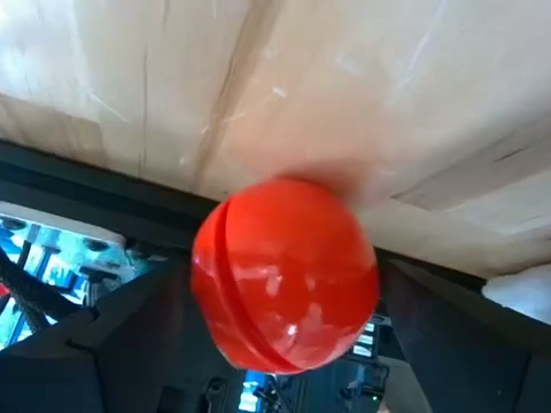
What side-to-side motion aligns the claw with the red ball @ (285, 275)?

2 millimeters to the left

